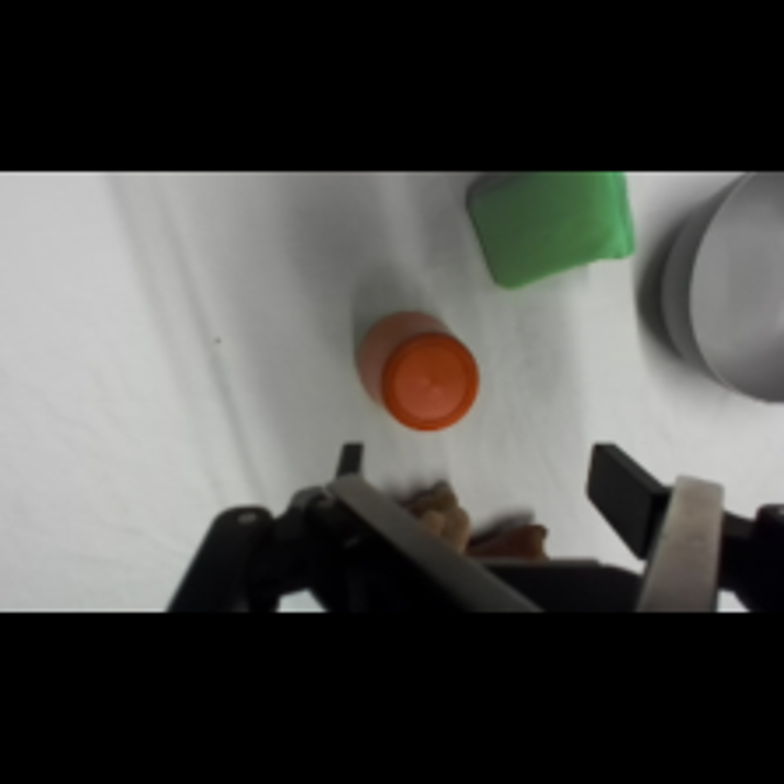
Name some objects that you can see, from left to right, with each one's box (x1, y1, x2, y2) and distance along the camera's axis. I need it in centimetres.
- orange bottle: [357, 312, 480, 430], 24.5 cm
- brown toy: [402, 483, 550, 564], 33.7 cm
- green block: [469, 172, 634, 290], 28.8 cm
- gray bowl: [662, 172, 784, 402], 34.7 cm

